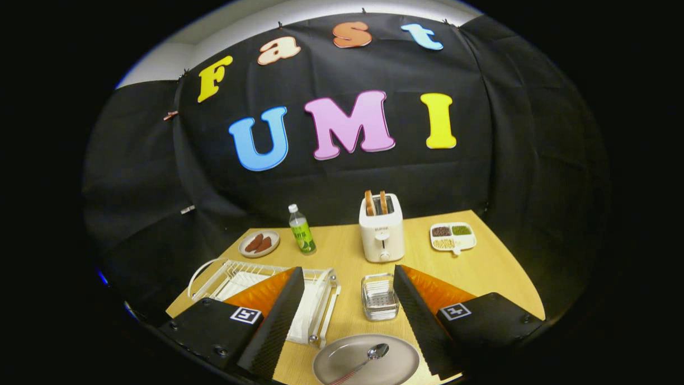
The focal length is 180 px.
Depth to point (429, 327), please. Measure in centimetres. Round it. 6 cm
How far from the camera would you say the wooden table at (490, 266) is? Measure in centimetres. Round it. 35 cm
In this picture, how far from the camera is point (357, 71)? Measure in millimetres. 619 mm
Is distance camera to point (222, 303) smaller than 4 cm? no
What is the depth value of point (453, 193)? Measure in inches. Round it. 31 in
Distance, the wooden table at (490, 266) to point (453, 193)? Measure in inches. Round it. 20 in
